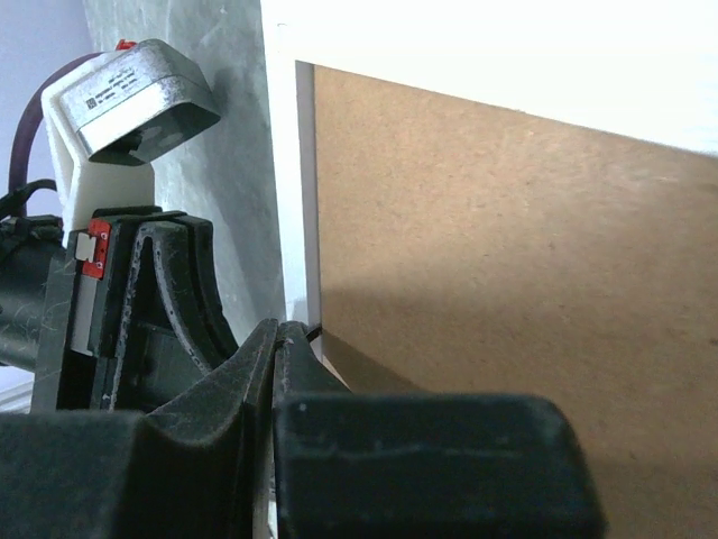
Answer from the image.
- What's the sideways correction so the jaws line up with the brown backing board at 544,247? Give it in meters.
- right 0.040 m
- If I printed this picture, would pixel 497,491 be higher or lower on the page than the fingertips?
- lower
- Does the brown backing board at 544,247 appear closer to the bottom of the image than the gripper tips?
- no
